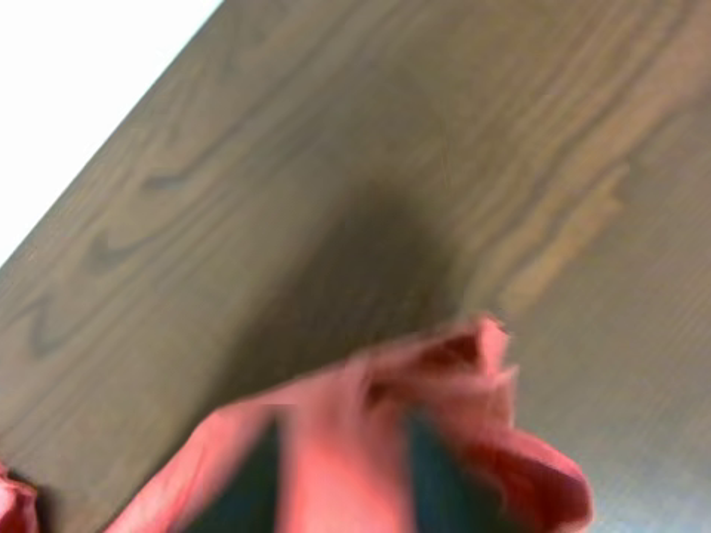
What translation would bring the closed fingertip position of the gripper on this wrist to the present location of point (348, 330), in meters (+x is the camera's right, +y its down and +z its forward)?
(-0.002, 0.009, 0.229)

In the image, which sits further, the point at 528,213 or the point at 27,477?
the point at 27,477

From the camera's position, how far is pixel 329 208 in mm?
342

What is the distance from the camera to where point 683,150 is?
0.285 m

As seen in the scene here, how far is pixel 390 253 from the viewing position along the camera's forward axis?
0.324 m

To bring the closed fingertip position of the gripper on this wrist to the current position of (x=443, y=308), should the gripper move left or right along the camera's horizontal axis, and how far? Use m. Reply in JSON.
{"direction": "right", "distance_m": 0.059}

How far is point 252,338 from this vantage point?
34.2cm

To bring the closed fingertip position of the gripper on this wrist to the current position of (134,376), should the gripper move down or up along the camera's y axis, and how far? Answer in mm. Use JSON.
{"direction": "down", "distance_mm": 50}

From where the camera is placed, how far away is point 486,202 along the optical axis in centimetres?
31.2

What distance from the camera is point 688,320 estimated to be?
27.2cm

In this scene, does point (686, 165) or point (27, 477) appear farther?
point (27, 477)

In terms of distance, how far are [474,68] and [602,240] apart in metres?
0.142

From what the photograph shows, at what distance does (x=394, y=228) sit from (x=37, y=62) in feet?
0.835

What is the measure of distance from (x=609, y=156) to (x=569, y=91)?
1.97 inches

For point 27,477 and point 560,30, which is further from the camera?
point 27,477

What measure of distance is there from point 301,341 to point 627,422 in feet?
0.662

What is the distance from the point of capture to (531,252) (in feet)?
0.985

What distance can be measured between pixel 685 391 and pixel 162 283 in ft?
1.151

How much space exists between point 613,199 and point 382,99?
16.5 centimetres

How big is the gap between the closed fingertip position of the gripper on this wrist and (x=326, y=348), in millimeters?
233

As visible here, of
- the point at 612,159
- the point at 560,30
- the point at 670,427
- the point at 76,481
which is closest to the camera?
the point at 670,427

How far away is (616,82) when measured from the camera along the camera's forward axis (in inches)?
11.87

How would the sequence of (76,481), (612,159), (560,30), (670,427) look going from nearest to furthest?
(670,427)
(612,159)
(560,30)
(76,481)

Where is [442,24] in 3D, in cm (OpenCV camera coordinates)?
(6.1, -17.2, 34.0)

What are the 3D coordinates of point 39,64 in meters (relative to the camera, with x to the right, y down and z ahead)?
(-0.203, -0.130, 0.299)

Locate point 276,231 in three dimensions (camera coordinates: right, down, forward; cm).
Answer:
(-5.8, -2.5, 35.0)

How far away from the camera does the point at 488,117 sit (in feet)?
1.052
